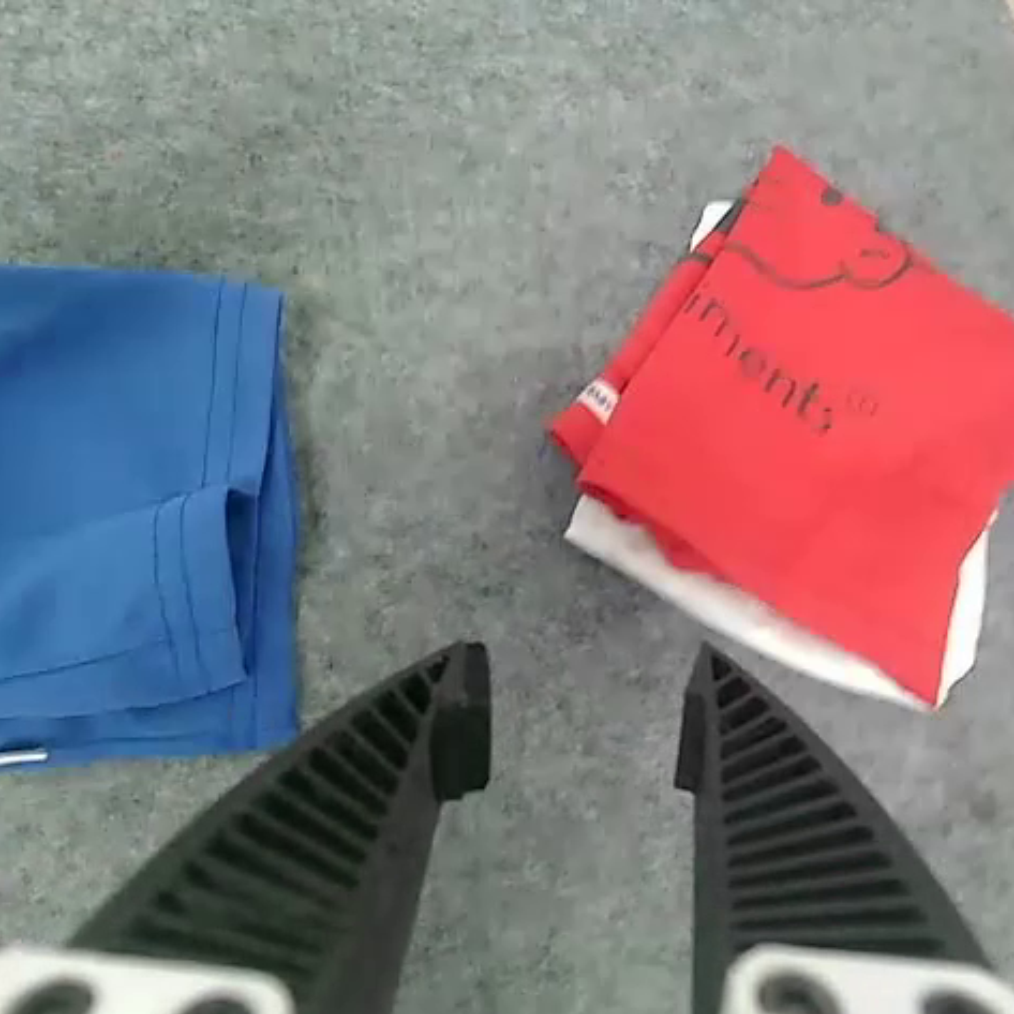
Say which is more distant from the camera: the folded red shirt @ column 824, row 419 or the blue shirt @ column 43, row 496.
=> The folded red shirt.
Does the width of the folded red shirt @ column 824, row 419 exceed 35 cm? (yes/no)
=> No.
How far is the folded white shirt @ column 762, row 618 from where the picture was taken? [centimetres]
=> Roughly 34.3 cm.
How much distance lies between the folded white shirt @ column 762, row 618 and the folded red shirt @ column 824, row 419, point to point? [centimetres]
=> Roughly 7.7 cm.
